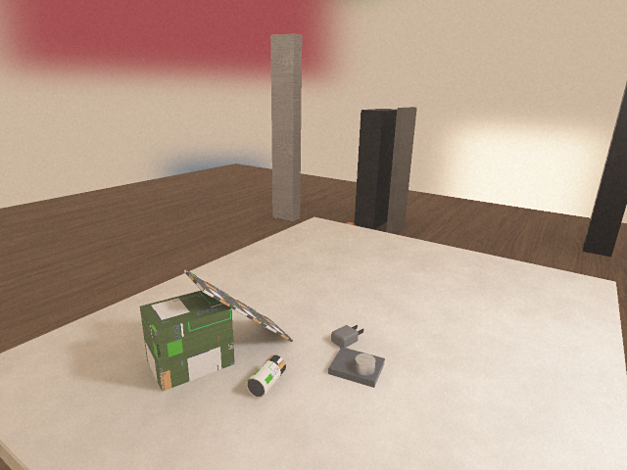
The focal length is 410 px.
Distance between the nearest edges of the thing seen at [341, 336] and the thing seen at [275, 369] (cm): 9.2 centimetres
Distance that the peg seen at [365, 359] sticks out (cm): 1.4 centimetres
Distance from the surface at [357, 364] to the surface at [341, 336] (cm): 6.7 centimetres
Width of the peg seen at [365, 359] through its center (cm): 2.5 centimetres
